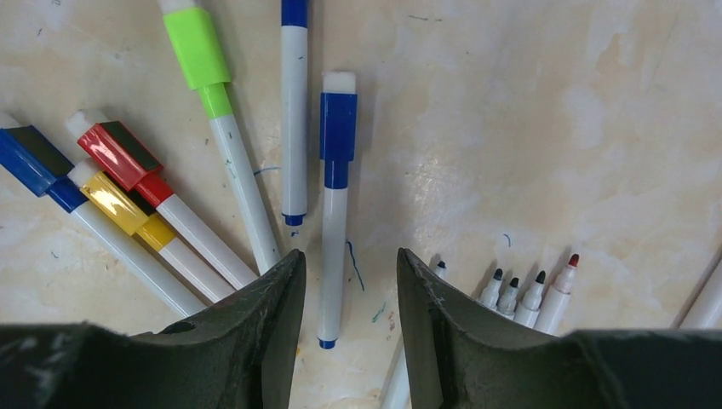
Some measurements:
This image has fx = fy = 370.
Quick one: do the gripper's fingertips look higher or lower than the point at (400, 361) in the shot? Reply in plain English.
The gripper's fingertips are higher in the shot.
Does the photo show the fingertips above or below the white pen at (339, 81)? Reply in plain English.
In the photo, the fingertips are below the white pen at (339, 81).
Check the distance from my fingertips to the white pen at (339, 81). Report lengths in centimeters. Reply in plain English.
From the fingertips, the distance to the white pen at (339, 81) comes to 6.8 cm.
